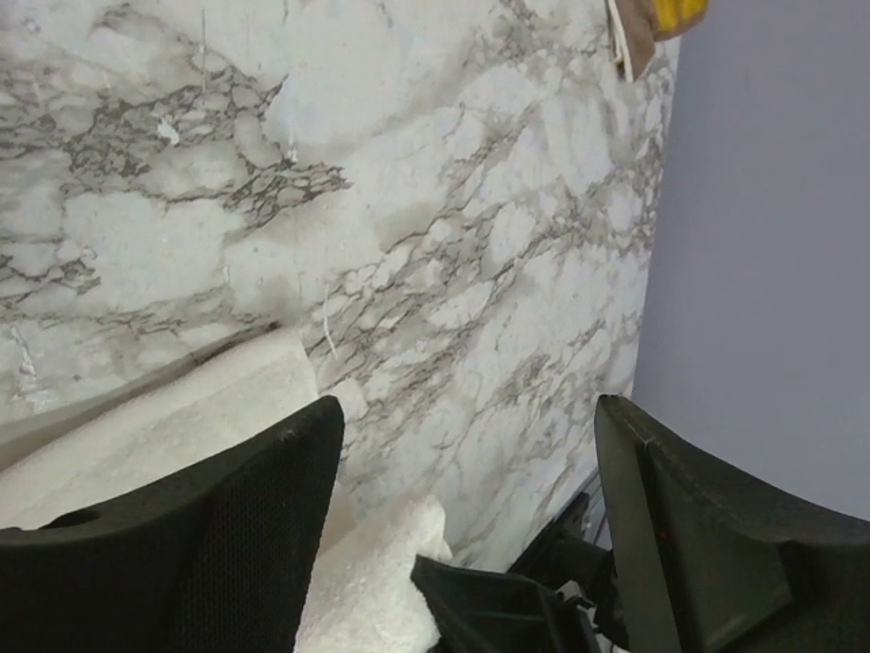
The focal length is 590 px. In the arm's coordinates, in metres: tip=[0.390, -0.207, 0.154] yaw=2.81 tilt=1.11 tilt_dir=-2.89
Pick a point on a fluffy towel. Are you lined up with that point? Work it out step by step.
Fluffy towel: pixel (188, 421)
Where the gripper would land if it went straight down: (146, 316)
Gap right in the image ≈ 0.007 m
Gap up in the image ≈ -0.045 m
Image right, in the arm's axes = (cos(yaw), sin(yaw)) = (cos(2.81), sin(2.81)) = (-0.946, 0.326)
Image up, in the arm's axes = (-sin(yaw), cos(yaw)) = (-0.326, -0.946)
Move = gap right × image right + gap up × image up = 0.007 × (-0.946, 0.326) + (-0.045) × (-0.326, -0.946) = (0.008, 0.045) m
Goal = tip + move = (0.390, -0.207) + (0.008, 0.045) = (0.398, -0.162) m
Length of the move = √(0.008² + 0.045²) = 0.046 m
Lined up (within 0.02 m)? 0.046 ≥ 0.02, so no
